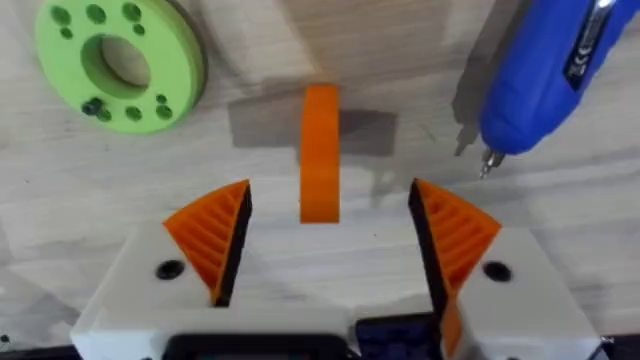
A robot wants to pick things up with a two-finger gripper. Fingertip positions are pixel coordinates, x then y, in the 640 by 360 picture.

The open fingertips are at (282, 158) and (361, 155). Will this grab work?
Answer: Yes

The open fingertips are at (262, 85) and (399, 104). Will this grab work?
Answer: No

